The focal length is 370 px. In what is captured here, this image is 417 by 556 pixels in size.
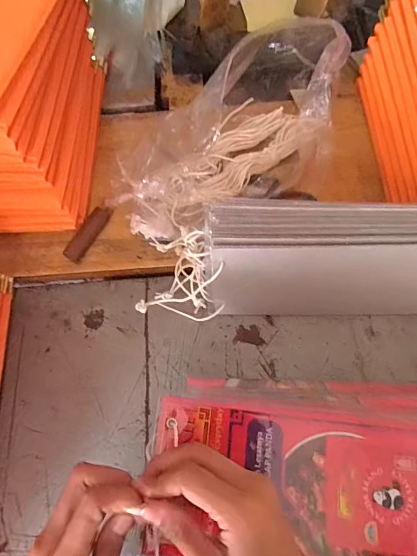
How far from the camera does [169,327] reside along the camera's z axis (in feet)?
1.310

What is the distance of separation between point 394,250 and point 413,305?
0.061m

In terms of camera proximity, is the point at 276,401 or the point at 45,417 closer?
the point at 276,401

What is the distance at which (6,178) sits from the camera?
348 millimetres

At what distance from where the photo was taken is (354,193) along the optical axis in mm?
427

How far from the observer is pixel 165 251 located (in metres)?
0.415

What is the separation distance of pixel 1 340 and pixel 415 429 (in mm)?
391

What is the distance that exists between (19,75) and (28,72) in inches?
0.55

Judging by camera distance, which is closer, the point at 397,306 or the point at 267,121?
the point at 397,306

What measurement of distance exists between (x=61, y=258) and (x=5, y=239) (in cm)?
6.7

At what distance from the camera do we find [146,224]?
1.336 ft

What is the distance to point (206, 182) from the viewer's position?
0.410 m

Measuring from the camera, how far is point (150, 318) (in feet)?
1.322

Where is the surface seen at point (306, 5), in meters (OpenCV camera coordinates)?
(0.125, -0.349, 0.479)

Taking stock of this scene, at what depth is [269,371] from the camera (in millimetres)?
379

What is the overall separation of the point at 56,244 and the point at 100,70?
0.250m

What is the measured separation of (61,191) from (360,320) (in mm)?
335

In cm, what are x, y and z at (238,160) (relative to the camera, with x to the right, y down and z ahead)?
(3.5, -13.5, 42.8)

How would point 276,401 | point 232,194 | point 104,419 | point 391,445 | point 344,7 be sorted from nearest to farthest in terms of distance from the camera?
1. point 391,445
2. point 276,401
3. point 104,419
4. point 232,194
5. point 344,7

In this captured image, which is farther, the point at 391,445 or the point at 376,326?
the point at 376,326

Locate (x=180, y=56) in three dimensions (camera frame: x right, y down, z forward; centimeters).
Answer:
(-3.7, -29.4, 49.8)

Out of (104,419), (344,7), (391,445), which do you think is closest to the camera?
(391,445)

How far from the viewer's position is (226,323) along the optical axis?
1.312 ft
